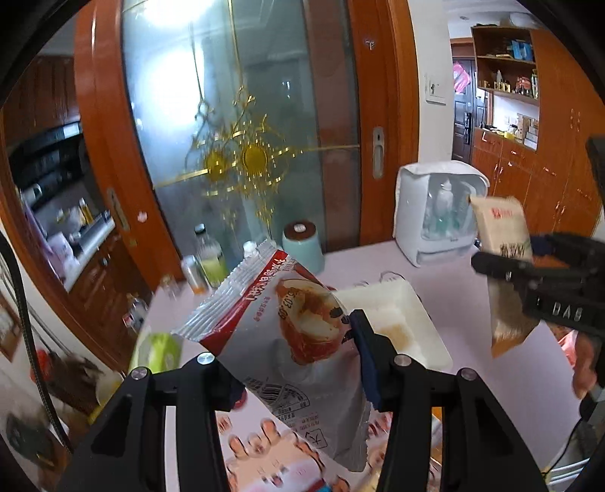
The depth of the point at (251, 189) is 0.61 m.
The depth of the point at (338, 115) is 0.54 m.
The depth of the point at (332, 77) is 0.47 m.
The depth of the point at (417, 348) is 0.43 m.
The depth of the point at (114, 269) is 1.22 m.
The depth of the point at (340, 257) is 0.71 m.
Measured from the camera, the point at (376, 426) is 0.32 m away.
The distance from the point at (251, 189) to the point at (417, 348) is 0.58 m.
